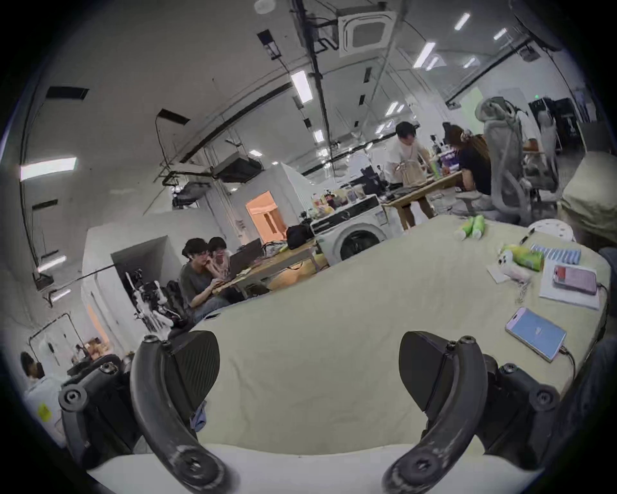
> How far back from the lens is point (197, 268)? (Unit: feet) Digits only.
5.1
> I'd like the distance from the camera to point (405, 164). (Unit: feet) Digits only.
4.1
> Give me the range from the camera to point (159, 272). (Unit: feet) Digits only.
14.6
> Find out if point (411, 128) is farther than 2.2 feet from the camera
Yes
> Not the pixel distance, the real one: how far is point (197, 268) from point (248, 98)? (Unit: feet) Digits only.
17.2
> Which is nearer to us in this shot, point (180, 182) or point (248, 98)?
point (248, 98)
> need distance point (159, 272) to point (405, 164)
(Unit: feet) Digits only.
21.3
